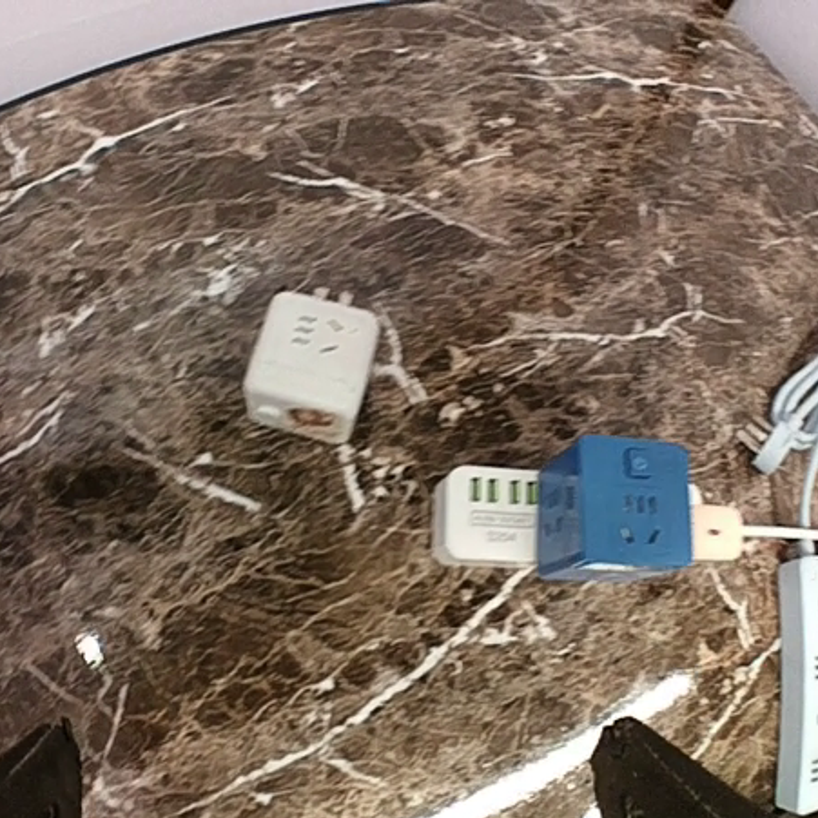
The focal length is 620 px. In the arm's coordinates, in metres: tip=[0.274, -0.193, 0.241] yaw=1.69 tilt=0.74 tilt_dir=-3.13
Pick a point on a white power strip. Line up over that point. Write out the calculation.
White power strip: at (811, 744)
Spot straight below the gripper: (301, 679)
Offset right in the picture ~ 0.319 m
Offset up in the picture ~ -0.079 m
Picture right, in the arm's axes = (cos(yaw), sin(yaw)) = (cos(1.69), sin(1.69)) = (-0.119, 0.993)
Picture up, in the arm's axes = (-sin(yaw), cos(yaw)) = (-0.993, -0.119)
Move = offset right * picture right + offset up * picture up = 0.319 * (-0.119, 0.993) + (-0.079) * (-0.993, -0.119) = (0.040, 0.326) m
New position = tip + move = (0.274, -0.193) + (0.040, 0.326) = (0.314, 0.133) m
Length of the move = sqrt(0.040**2 + 0.326**2) = 0.328 m
Lined up already (within 0.02 m)? 0.328 >= 0.02, so no
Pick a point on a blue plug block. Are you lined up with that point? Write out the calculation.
Blue plug block: at (613, 494)
Spot straight below the gripper: (301, 679)
Offset right in the picture ~ 0.134 m
Offset up in the picture ~ 0.077 m
Picture right, in the arm's axes = (cos(yaw), sin(yaw)) = (cos(1.69), sin(1.69)) = (-0.119, 0.993)
Picture up, in the arm's axes = (-sin(yaw), cos(yaw)) = (-0.993, -0.119)
Move = offset right * picture right + offset up * picture up = 0.134 * (-0.119, 0.993) + 0.077 * (-0.993, -0.119) = (-0.092, 0.124) m
New position = tip + move = (0.274, -0.193) + (-0.092, 0.124) = (0.182, -0.069) m
Length of the move = sqrt((-0.092)**2 + 0.124**2) = 0.154 m
Lined up (within 0.02 m)? 0.154 >= 0.02, so no
